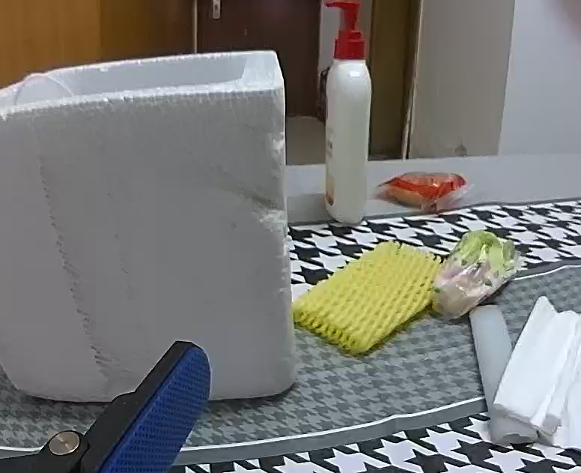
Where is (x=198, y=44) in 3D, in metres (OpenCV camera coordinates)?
(-0.829, -1.549, 3.556)

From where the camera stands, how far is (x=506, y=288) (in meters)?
0.32

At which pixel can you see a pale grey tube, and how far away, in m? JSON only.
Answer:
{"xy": [493, 363], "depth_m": 0.240}

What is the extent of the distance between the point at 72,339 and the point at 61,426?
0.188ft

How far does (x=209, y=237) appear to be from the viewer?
0.19m

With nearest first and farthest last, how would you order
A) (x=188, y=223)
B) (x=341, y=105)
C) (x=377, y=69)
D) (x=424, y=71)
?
1. (x=188, y=223)
2. (x=341, y=105)
3. (x=424, y=71)
4. (x=377, y=69)

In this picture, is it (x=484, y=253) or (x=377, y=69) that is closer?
(x=484, y=253)

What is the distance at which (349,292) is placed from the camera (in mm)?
301

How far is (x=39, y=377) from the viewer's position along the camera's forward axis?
0.23 metres

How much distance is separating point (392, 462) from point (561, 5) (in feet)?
4.99

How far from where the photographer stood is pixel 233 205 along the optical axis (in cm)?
18.8

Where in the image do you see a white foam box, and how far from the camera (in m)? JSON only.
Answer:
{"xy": [119, 228], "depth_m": 0.188}

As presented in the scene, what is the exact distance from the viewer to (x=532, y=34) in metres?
1.21

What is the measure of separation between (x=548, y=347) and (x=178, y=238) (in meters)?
0.21

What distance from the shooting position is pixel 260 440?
0.22 meters

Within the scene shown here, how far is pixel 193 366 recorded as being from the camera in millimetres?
109

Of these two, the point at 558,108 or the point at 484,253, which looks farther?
the point at 558,108

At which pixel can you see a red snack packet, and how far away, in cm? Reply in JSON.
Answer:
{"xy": [422, 189], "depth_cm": 44.1}

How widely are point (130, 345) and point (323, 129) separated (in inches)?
136.21

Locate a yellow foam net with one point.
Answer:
(366, 306)

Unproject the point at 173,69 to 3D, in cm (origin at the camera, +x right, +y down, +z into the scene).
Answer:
(-8.8, -11.5, 30.6)

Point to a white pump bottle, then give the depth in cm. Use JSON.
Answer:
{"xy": [347, 145], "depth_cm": 38.9}
